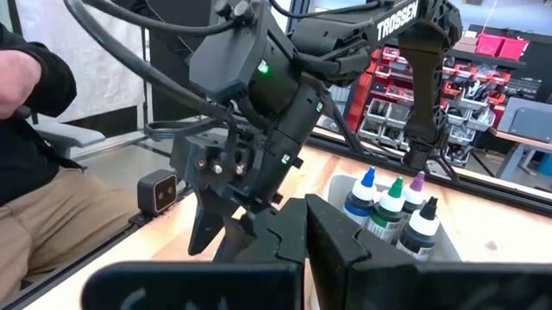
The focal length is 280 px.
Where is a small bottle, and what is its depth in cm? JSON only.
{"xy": [417, 241], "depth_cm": 30.2}
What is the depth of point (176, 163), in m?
0.223
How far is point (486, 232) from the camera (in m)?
0.491
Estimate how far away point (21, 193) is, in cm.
59.1
